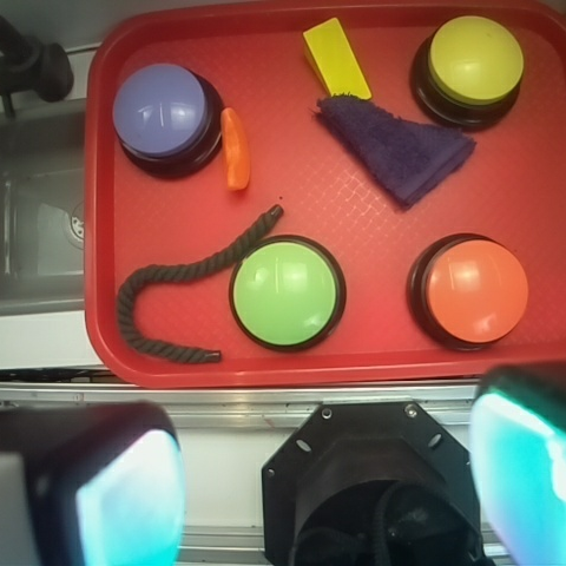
How much is the width of the yellow wedge? Report lengths in cm.
Answer:
I'd say 3.4 centimeters.
Report the depth value at the yellow button near 475,61. Report lengths in cm.
Answer:
About 27.6 centimeters.
What does the yellow wedge measure lengthwise? Report lengths in cm.
Answer:
I'd say 6.0 centimeters.
What's the distance from my viewpoint to the purple button near 162,112? Report lengths in cm.
Answer:
27.9 centimeters.
Where along the depth axis is the folded purple terry cloth, counting from the camera? Report lengths in cm.
Answer:
That's 28.6 centimeters.
